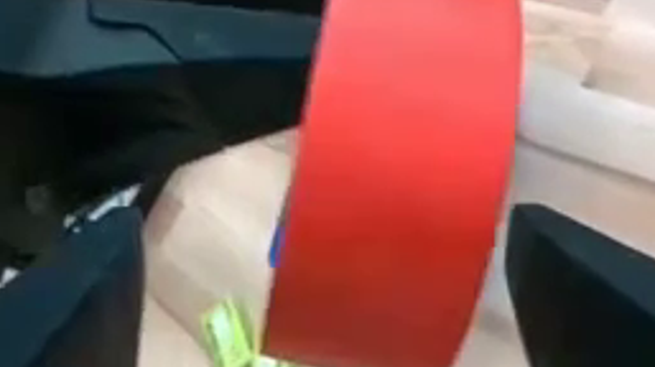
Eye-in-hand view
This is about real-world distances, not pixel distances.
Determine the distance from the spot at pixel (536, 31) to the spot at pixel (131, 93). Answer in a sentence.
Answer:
A straight line from the spot at pixel (536, 31) to the spot at pixel (131, 93) would be 422 millimeters long.
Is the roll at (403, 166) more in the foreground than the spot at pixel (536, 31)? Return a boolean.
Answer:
true
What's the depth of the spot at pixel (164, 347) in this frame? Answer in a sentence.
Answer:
Relative to the camera, the spot at pixel (164, 347) sits at a depth of 598 millimeters.
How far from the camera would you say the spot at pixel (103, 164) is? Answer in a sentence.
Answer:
The spot at pixel (103, 164) lies at roughly 134 millimeters from the camera.
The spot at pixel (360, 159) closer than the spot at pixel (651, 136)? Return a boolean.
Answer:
true
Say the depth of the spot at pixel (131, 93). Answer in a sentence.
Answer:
The range from the camera to the spot at pixel (131, 93) is 120 millimeters.
